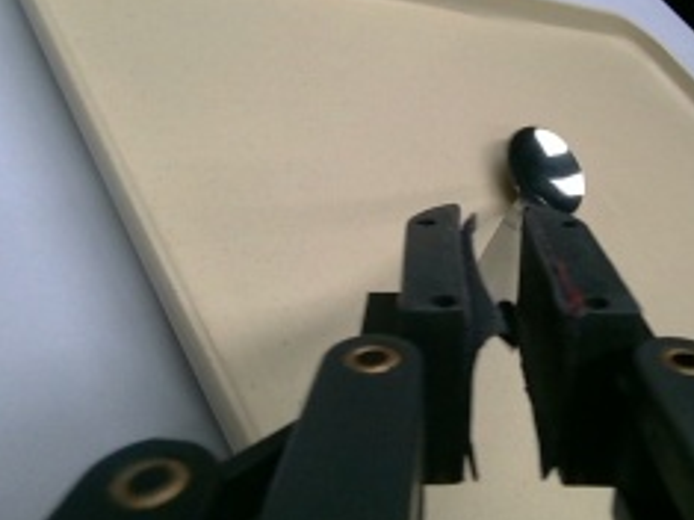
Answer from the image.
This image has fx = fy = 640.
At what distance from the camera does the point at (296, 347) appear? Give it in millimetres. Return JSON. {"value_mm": 143}
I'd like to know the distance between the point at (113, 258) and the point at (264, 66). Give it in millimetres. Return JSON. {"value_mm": 88}
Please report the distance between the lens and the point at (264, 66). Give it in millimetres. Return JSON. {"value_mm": 200}
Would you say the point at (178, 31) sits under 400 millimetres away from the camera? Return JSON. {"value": true}
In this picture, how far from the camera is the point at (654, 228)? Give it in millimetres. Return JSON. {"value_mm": 258}
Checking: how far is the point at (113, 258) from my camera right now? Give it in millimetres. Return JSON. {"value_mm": 139}
